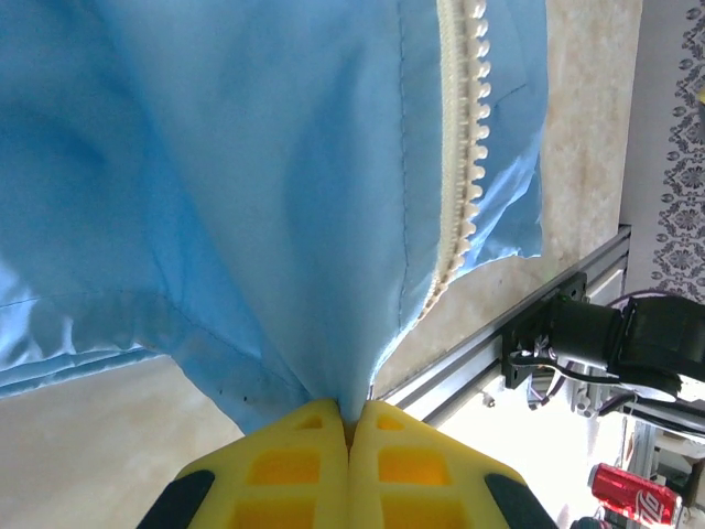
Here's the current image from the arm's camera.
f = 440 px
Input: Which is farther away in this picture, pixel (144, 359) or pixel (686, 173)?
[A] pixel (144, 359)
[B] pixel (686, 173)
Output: [B] pixel (686, 173)
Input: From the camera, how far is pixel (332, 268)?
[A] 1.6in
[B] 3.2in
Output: [B] 3.2in
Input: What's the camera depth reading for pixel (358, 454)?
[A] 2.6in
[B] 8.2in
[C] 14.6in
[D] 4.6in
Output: [A] 2.6in
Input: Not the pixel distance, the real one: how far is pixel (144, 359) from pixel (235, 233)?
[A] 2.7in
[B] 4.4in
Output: [B] 4.4in
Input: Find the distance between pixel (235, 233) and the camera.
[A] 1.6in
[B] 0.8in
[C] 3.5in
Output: [C] 3.5in
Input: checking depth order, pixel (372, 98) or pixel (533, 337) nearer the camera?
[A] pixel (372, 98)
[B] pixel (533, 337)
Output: [A] pixel (372, 98)
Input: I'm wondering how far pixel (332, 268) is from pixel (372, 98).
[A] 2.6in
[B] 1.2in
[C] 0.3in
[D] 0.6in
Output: [B] 1.2in
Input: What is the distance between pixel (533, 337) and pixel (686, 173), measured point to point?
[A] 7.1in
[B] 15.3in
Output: [B] 15.3in
